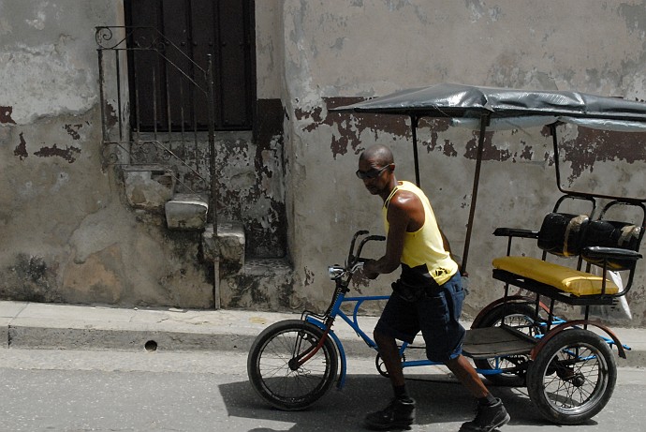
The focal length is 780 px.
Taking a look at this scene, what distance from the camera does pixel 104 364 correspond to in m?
5.61

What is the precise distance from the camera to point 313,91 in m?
6.45

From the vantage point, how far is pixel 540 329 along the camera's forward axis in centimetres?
529

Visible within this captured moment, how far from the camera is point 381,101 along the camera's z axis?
4859 millimetres

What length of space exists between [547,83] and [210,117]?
9.28ft

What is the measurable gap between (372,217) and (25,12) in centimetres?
324

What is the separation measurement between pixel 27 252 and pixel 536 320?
409 centimetres

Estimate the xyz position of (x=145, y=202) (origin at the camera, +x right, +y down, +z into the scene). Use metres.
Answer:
(-1.46, -0.11, 6.44)

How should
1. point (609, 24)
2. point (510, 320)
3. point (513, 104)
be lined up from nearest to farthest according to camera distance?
point (513, 104) → point (510, 320) → point (609, 24)

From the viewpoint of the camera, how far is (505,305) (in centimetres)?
543

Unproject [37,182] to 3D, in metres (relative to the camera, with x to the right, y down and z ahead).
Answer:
(-2.34, -0.28, 6.43)

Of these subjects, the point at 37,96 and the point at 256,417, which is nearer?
the point at 256,417

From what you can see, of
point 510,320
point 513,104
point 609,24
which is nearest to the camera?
point 513,104

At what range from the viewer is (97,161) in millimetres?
6453

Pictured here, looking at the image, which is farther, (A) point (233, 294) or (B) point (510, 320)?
(A) point (233, 294)

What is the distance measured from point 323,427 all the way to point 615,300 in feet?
6.70

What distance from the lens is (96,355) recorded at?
228 inches

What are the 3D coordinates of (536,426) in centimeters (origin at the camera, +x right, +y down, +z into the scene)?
(132, 130, 482)

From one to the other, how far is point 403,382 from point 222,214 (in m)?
2.94

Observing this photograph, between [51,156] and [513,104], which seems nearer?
[513,104]

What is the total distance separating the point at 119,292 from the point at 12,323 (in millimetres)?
960

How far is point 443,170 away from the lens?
259 inches

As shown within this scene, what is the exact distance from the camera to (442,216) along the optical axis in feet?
21.8
